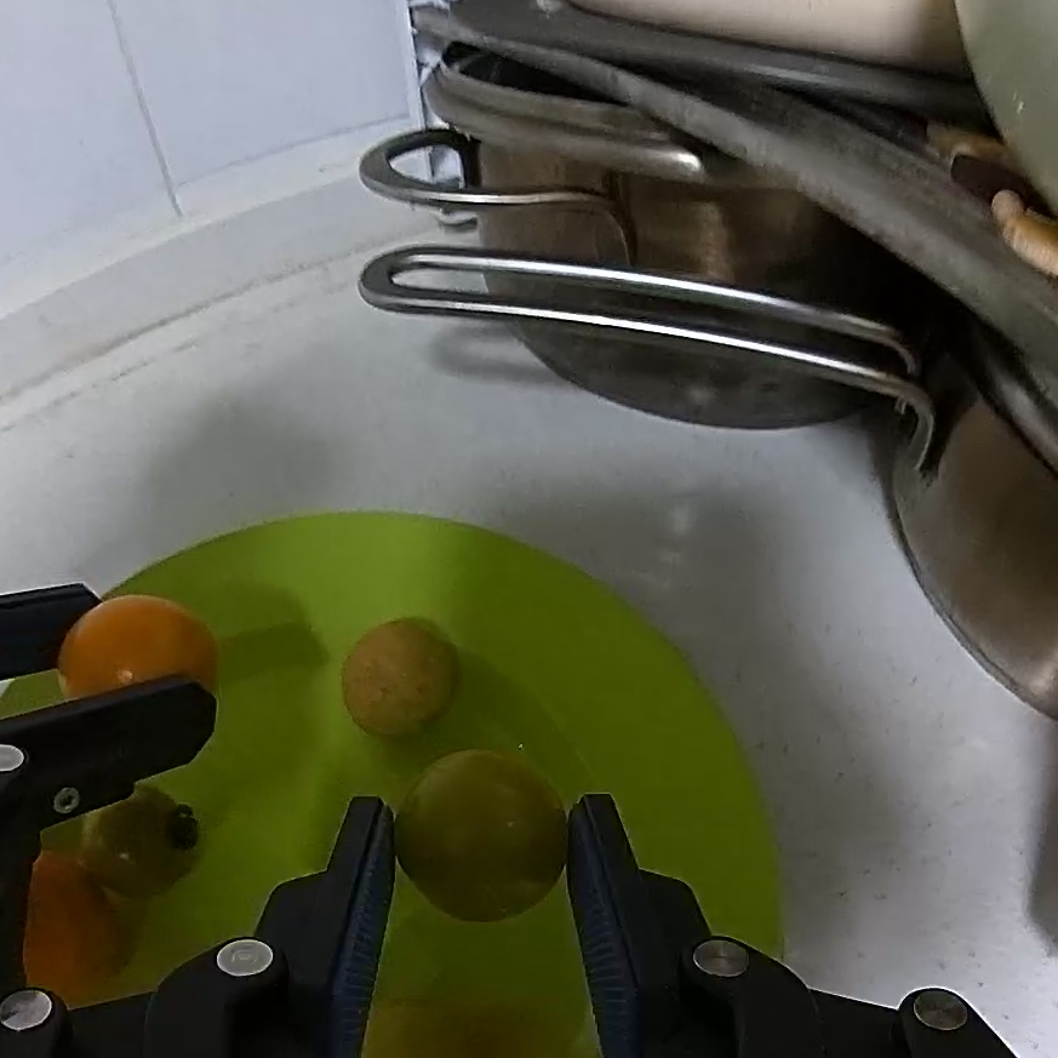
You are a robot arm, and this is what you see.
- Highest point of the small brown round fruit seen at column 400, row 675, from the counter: 2.9 centimeters
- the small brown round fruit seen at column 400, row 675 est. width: 2.8 centimeters
